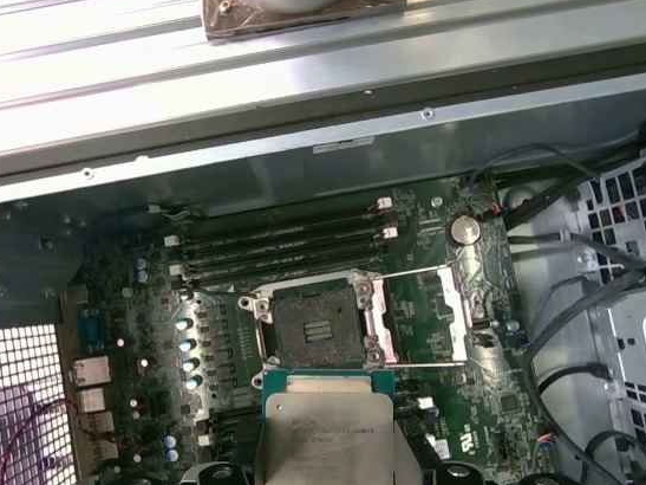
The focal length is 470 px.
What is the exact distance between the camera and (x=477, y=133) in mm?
250

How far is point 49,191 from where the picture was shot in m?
0.18

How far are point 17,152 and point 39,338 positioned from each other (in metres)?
0.13

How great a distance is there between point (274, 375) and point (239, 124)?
0.320 feet

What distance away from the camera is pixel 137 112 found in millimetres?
363

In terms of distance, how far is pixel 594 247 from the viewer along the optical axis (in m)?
0.33

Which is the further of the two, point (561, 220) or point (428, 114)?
point (561, 220)

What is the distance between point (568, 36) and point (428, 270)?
0.21 metres

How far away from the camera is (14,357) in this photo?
0.24 meters

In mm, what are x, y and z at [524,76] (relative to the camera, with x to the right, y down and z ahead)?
(80, -66, 191)

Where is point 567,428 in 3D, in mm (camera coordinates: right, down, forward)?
(174, 133, 336)

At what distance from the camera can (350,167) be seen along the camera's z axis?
0.28 meters

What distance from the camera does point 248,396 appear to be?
31.9 cm

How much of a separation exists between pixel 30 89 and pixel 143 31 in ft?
0.33

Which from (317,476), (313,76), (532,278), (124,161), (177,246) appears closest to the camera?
(317,476)

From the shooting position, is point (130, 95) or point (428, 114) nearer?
point (428, 114)

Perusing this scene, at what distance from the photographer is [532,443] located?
321mm

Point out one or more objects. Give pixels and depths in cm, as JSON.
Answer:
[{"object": "green motherboard", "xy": [480, 383], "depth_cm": 32.4}, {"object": "chip", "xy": [328, 443], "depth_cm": 15.3}, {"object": "cpu cover", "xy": [378, 318], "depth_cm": 31.9}]
